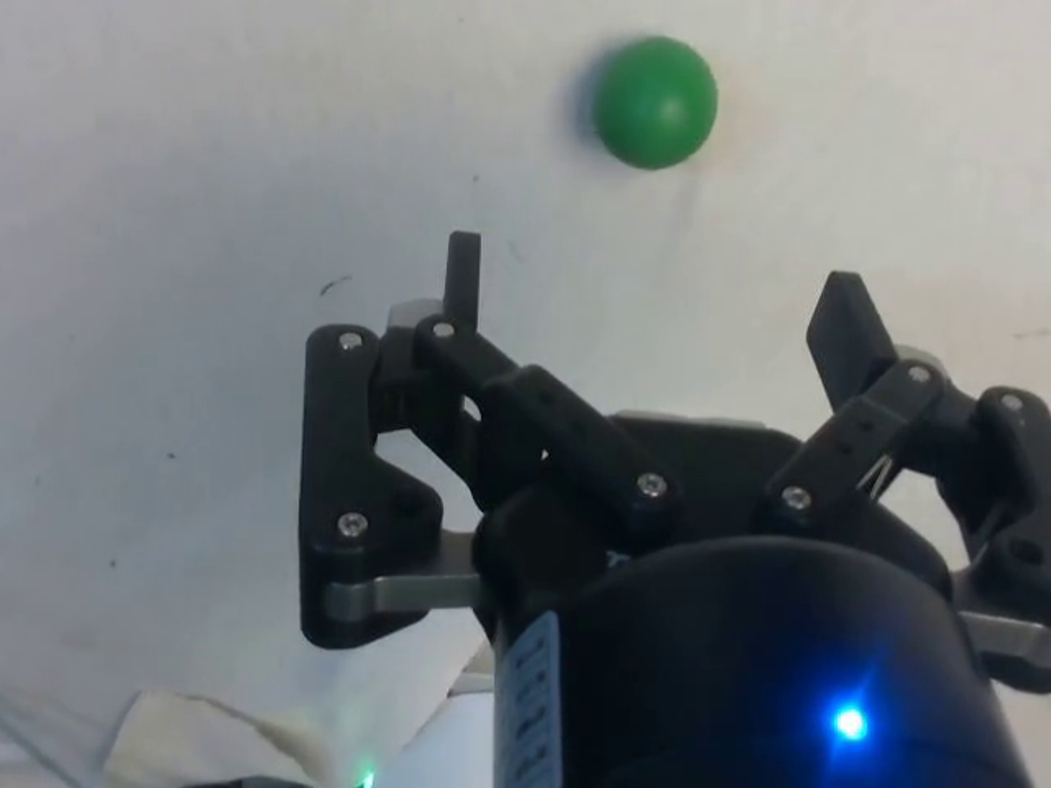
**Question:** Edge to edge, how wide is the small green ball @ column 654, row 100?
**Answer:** 0.041 meters.

